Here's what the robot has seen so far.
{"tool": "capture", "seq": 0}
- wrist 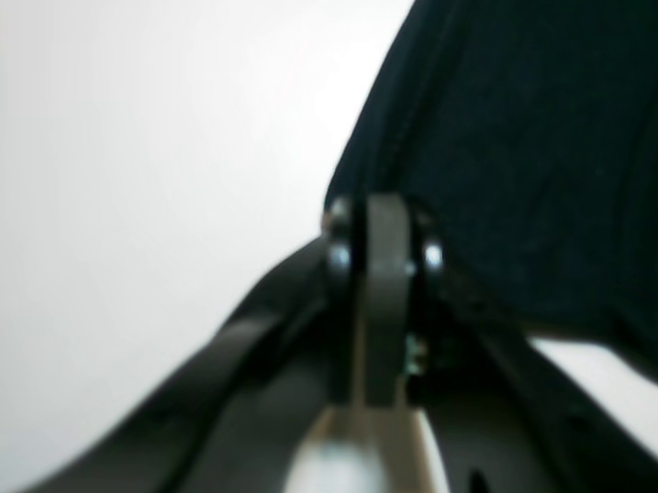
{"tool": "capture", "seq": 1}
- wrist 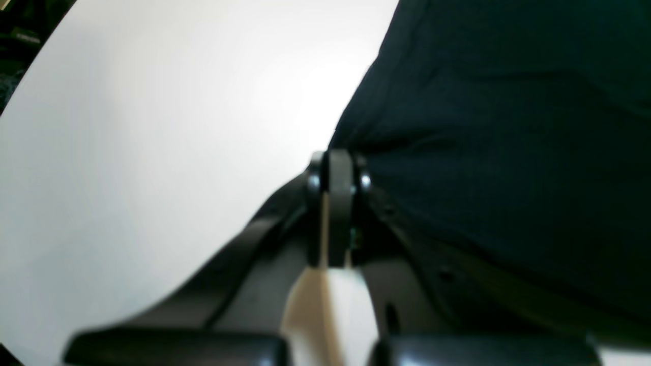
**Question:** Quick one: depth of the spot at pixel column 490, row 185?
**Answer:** 6.3 in

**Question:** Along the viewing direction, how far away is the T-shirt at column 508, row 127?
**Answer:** 6.6 in

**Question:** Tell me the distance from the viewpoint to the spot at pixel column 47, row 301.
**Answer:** 6.8 in

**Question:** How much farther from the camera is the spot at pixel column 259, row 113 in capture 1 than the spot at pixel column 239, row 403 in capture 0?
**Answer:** 5.1 in

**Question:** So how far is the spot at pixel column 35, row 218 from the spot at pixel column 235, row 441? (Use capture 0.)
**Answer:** 4.3 in

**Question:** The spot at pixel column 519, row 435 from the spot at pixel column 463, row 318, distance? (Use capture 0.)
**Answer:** 1.0 in

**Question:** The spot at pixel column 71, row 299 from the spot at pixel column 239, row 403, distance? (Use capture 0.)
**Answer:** 3.7 in

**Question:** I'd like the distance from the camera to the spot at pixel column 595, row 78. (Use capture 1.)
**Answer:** 6.7 in

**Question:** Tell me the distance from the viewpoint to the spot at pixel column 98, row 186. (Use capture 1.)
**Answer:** 7.5 in

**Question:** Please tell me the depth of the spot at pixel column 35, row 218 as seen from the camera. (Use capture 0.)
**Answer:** 5.7 in

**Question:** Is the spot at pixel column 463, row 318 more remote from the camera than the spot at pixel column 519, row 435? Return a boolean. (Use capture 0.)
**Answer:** True

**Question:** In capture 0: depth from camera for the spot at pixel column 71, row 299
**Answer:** 5.5 in

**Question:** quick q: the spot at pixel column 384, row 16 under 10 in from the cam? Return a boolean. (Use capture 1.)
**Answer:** True

